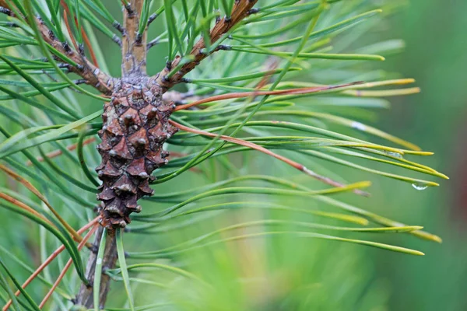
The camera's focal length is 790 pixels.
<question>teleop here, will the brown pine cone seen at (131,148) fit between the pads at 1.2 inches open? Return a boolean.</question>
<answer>true</answer>
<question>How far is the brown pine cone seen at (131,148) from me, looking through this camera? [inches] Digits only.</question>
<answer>8.9</answer>
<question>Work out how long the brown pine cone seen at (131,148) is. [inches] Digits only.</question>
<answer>1.7</answer>
